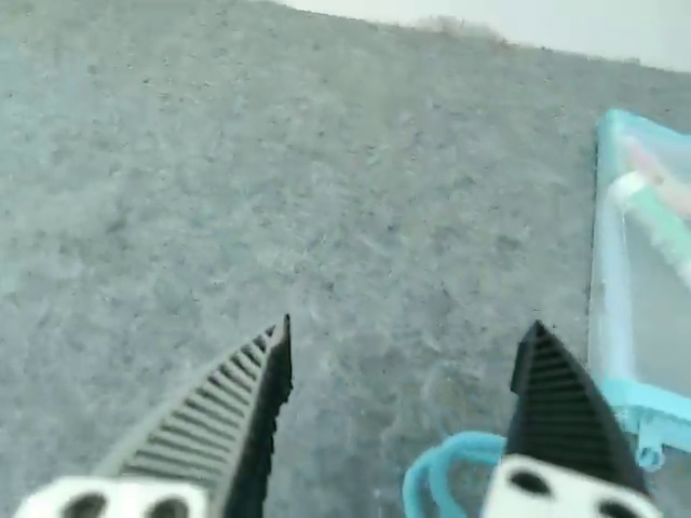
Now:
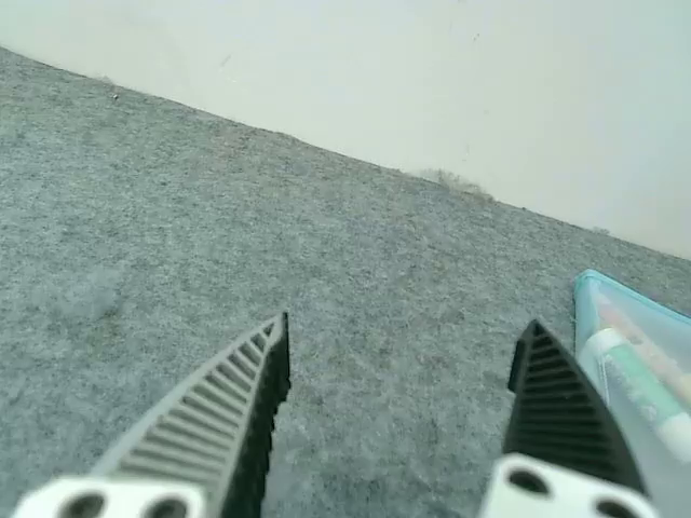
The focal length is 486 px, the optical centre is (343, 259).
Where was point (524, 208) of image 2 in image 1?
[542, 48]
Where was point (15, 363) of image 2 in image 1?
[35, 287]
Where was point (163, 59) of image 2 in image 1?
out of view
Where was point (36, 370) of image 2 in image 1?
[56, 292]
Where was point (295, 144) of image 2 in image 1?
[278, 10]
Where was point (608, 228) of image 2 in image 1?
[638, 56]
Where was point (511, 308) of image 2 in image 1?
[527, 161]
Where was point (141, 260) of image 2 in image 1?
[136, 169]
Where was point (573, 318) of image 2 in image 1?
[595, 166]
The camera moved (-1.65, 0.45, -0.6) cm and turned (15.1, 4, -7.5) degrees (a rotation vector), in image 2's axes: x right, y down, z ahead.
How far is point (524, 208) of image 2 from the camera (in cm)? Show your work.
In image 1: (542, 48)
Lens distortion: small
Without the rotation = (542, 48) rotated by (-15.1, -4, 7.5) degrees = (507, 213)
Parallax in x = 507 - 524 = -17 px
Pixels from centre = 507 - 343 = 164 px
Depth = (focal length * move right - pixels from centre * move ahead) / parallax = (486 * (-1.65) - 164 * (-0.6)) / (-17) = (-801.9 - (-98.4)) / (-17) = -703.5 / (-17) = 41.4 cm
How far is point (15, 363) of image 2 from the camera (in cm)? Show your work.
In image 1: (35, 287)
Lens distortion: small
Without the rotation = (35, 287) rotated by (-15.1, -4, 7.5) degrees = (-39, 377)
Parallax in x = -39 - 15 = -54 px
Pixels from centre = -39 - 343 = -382 px
Depth = (focal length * move right - pixels from centre * move ahead) / parallax = (486 * (-1.65) - (-382) * (-0.6)) / (-54) = (-801.9 - 229.2) / (-54) = -1031.1 / (-54) = 19.1 cm
